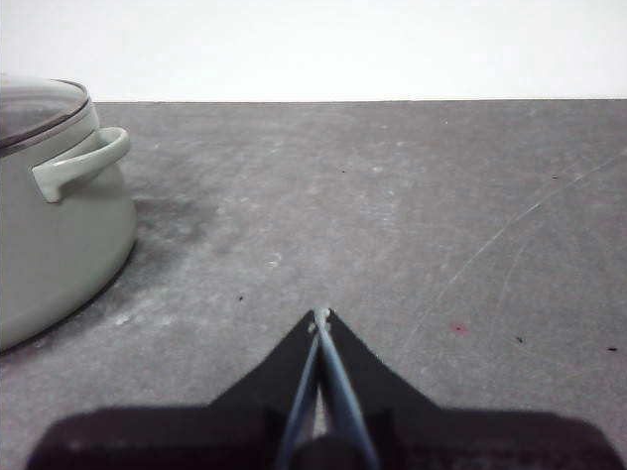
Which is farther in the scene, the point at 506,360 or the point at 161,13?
the point at 161,13

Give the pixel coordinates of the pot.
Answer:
[50, 226]

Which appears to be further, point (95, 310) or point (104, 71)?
point (104, 71)

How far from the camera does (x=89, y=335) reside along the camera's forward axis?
1.053ft

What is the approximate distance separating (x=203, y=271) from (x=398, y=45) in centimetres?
52.0

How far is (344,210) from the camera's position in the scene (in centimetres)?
44.4

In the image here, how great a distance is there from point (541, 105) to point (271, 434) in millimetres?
727

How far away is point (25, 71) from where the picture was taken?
91.8cm

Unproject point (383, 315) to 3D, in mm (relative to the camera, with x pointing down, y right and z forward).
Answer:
(57, 49, 312)

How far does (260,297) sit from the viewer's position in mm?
341

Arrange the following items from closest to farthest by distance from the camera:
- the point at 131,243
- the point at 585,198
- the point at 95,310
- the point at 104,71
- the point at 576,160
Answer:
the point at 95,310
the point at 131,243
the point at 585,198
the point at 576,160
the point at 104,71

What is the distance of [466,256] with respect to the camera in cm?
36.2

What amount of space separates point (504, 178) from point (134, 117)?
0.62 meters

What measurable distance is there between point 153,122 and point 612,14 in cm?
70.5

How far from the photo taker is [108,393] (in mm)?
276

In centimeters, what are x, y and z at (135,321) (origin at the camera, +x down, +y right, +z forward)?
(6.3, -13.0, 33.0)

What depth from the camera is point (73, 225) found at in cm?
30.4

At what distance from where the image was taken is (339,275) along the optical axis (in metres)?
0.35
